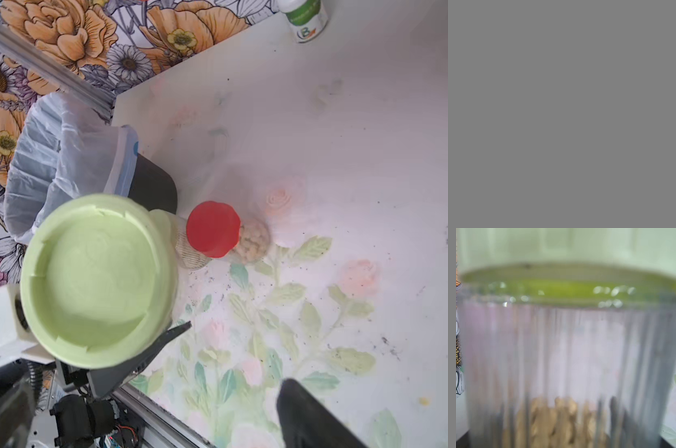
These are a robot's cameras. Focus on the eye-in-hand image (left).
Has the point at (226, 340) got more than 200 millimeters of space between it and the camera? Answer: yes
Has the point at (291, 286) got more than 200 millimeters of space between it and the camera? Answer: yes
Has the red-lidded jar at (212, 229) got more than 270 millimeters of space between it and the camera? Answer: yes
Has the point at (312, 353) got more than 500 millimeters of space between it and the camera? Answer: no
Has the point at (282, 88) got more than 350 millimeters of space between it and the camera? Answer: yes
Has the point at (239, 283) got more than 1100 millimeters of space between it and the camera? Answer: no
